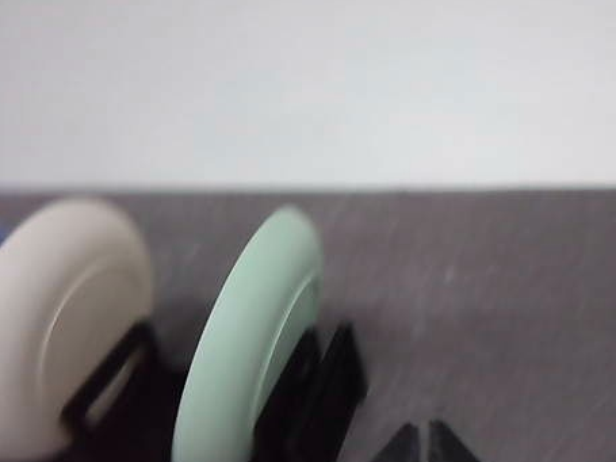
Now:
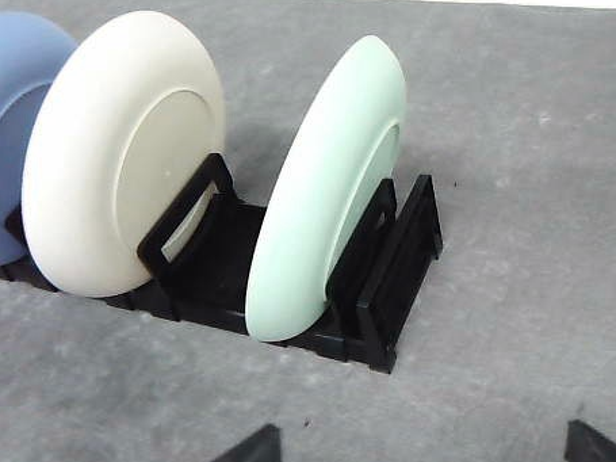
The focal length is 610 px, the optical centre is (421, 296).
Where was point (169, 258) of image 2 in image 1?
[94, 421]
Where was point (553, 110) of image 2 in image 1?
[456, 268]
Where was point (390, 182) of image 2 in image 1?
[312, 333]
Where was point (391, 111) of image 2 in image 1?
[309, 267]
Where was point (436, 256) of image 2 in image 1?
[361, 399]
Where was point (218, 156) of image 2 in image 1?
[144, 325]
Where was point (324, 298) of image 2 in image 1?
[252, 442]
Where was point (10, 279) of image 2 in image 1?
out of view
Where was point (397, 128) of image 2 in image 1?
[316, 283]
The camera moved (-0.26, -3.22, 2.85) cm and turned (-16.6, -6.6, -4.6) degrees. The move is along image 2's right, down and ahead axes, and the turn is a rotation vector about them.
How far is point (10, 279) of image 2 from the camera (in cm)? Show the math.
In image 1: out of view, so can't triangulate
Depth by eye ≈ 52.8 cm
